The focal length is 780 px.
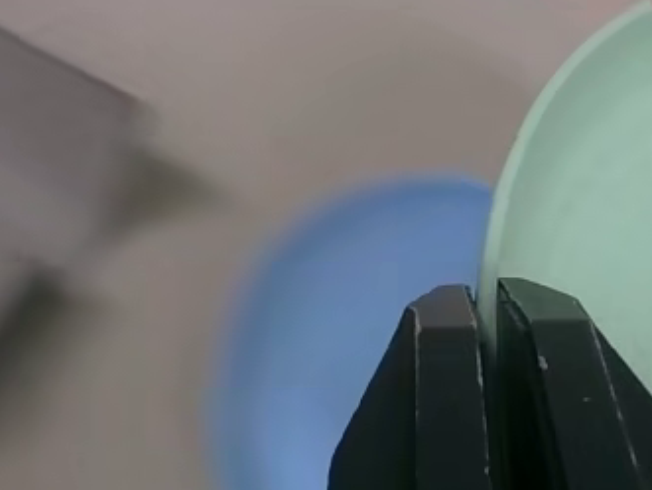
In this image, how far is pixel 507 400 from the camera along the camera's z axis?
0.08 m

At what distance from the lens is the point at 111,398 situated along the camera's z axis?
0.21 meters

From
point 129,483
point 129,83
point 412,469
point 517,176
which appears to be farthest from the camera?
point 129,83

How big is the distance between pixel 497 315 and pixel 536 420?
2.0 centimetres

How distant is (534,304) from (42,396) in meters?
0.16

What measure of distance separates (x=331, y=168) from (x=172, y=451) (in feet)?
0.40

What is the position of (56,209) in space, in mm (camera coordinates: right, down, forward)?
(-79, -10, 234)

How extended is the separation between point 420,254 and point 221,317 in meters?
0.07

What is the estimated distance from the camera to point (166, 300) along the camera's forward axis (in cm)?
23.5

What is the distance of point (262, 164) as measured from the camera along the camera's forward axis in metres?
0.28

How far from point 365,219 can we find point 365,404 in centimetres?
19.8

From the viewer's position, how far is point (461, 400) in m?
0.07

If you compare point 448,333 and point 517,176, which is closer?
point 448,333

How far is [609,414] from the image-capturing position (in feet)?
0.23

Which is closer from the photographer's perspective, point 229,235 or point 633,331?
point 633,331

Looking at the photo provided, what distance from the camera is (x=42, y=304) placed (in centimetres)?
22.1

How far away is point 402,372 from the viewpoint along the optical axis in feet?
0.25

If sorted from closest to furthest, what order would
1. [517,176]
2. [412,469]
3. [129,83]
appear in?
[412,469] → [517,176] → [129,83]

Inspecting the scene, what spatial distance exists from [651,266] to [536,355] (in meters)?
0.07

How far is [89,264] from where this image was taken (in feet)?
0.76

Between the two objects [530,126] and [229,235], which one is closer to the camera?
[530,126]

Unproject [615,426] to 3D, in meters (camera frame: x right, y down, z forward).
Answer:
(0.026, 0.016, 0.068)

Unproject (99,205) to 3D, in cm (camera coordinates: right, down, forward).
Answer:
(-6.8, -1.2, 24.1)
